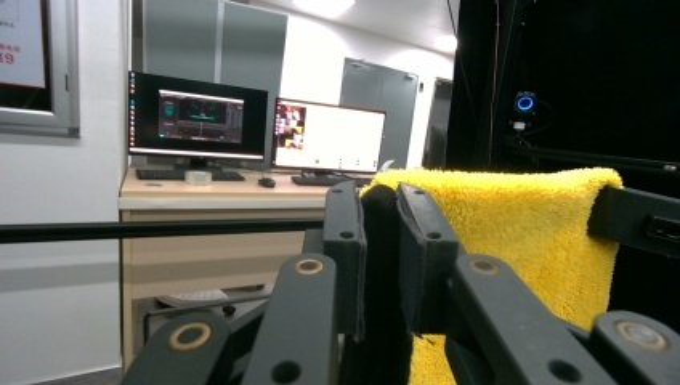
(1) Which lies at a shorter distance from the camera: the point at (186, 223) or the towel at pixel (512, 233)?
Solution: Should be the towel at pixel (512, 233).
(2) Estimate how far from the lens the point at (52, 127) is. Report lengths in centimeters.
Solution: The point at (52, 127) sits about 103.5 centimeters away.
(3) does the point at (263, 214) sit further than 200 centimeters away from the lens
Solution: Nope
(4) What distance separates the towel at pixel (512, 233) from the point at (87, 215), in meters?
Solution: Roughly 1.340 meters.
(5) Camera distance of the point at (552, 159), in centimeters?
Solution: About 137.8 centimeters.
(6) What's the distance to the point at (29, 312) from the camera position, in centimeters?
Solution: It's 111.8 centimeters away.
